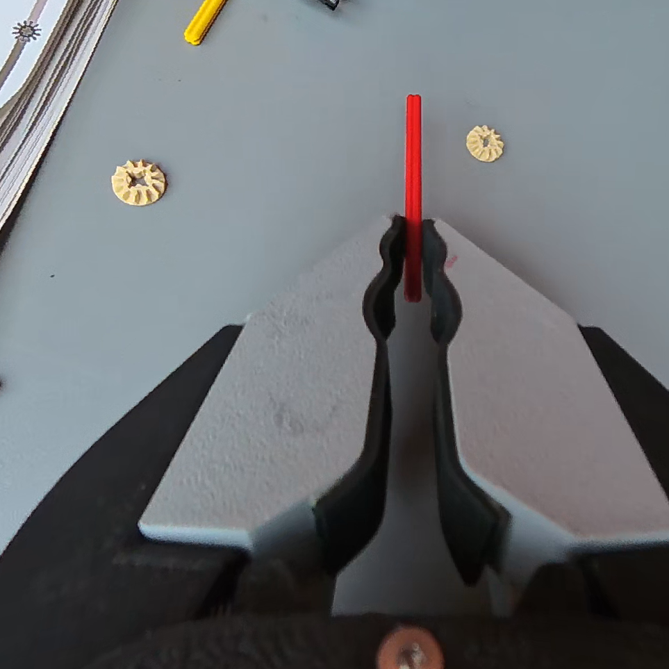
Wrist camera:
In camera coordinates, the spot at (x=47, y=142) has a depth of 154 millimeters.
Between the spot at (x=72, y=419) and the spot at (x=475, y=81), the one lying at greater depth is the spot at (x=475, y=81).
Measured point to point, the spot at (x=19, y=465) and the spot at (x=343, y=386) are 90 millimeters apart.
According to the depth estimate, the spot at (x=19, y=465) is 139 millimeters from the camera.
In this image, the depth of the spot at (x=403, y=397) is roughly 155 millimeters.
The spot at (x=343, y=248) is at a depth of 116 millimeters.
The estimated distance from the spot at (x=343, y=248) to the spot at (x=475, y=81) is 107 millimeters.
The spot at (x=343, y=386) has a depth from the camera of 86 millimeters.
